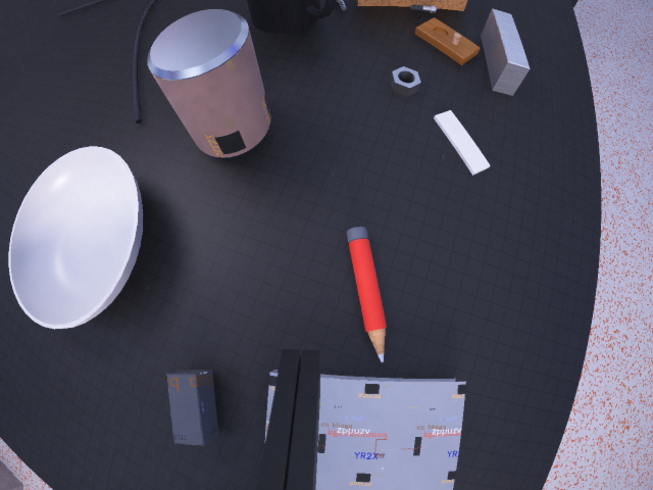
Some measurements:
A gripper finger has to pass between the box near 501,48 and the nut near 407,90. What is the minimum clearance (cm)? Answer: 8.5 cm
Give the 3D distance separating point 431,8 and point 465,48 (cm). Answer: 7.9 cm
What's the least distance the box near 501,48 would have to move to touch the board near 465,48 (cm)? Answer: 0.9 cm
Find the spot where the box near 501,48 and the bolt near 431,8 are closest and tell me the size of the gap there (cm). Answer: 6.1 cm
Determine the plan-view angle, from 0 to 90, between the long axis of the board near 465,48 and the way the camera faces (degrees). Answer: 40°
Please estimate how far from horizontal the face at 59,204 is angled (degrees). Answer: 39°
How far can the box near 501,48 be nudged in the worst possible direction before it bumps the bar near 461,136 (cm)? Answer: 6.7 cm
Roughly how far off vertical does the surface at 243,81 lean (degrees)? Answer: 0°
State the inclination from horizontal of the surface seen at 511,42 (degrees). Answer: 0°
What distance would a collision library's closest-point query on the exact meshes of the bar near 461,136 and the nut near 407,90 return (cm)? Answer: 3.3 cm
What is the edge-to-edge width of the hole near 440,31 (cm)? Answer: 1.8 cm
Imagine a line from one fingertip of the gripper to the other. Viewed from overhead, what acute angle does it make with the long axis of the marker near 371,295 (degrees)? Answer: 79°
